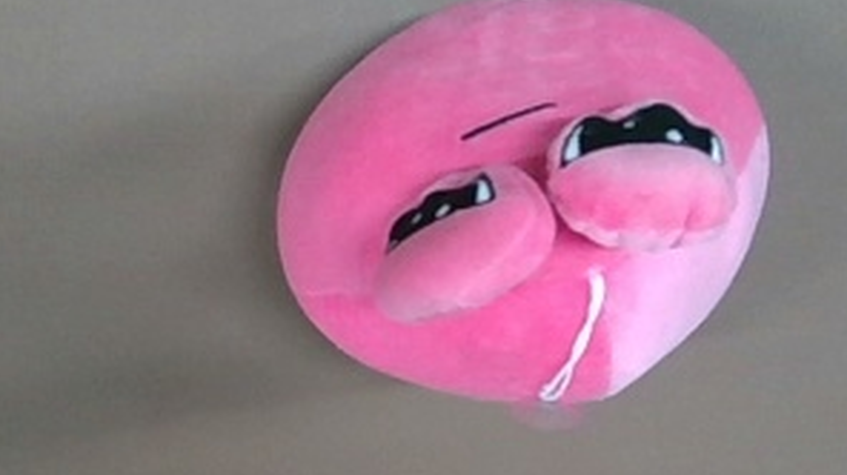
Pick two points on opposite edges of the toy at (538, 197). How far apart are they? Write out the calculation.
Actual size ~ 17.1 cm
Opposite edges: (301, 138), (745, 249)
Size in the image = sqrt((745 - 301)**2 + (249 - 138)**2) = 458 px
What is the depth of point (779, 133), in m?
0.500
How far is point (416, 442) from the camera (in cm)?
54.2
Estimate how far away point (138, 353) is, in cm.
52.5
